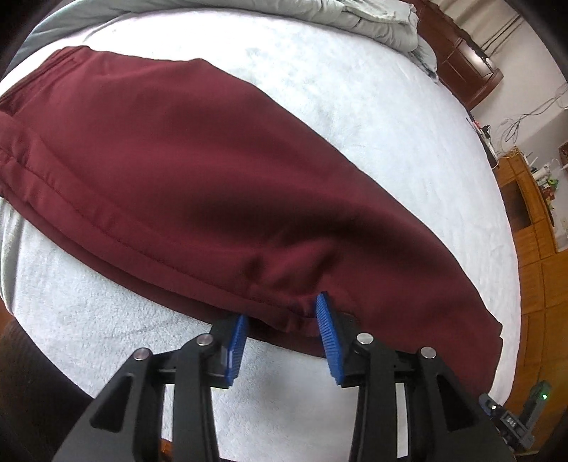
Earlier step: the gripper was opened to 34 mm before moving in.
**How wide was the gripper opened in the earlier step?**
It was opened to 34 mm.

**What's the distance from my viewpoint to the pants @ (220,199)? Use centimeters.**
Approx. 11.5 cm

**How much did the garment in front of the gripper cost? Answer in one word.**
Unknown

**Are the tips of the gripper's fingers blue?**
Yes, they are blue.

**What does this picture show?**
A two-fingered gripper is over a dark red folded garment lying on a white sheet, with wooden furniture off to the right.

